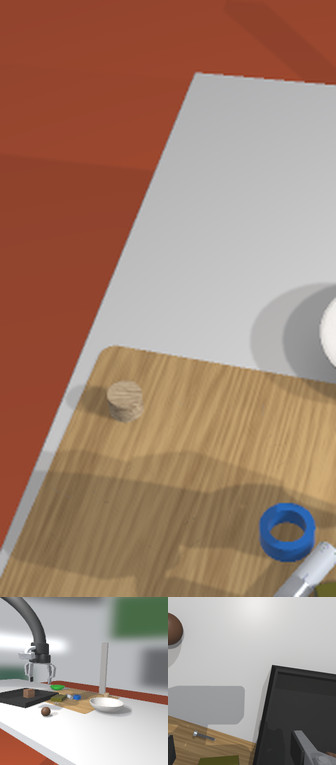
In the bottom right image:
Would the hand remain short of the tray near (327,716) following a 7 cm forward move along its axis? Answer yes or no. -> Yes
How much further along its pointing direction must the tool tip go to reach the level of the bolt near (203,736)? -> Estimated 11.0 cm.
